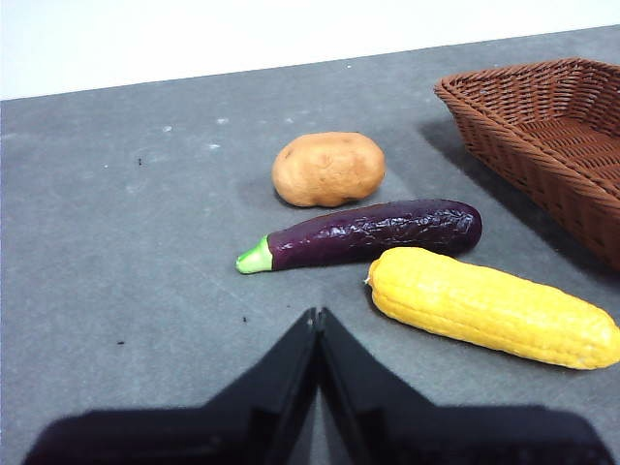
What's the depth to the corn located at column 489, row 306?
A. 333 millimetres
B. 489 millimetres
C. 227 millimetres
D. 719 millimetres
C
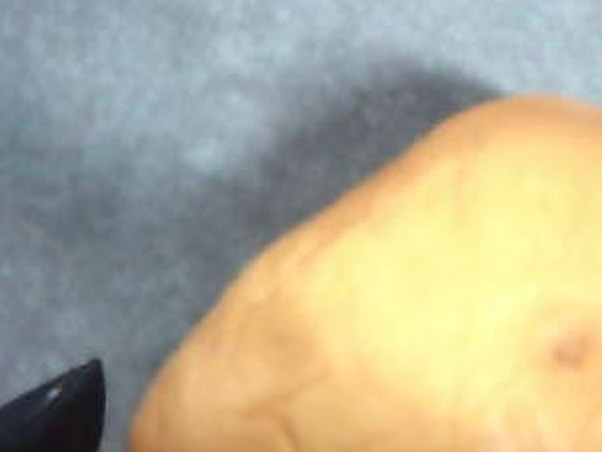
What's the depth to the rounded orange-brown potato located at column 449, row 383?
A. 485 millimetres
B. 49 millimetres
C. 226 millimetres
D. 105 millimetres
D
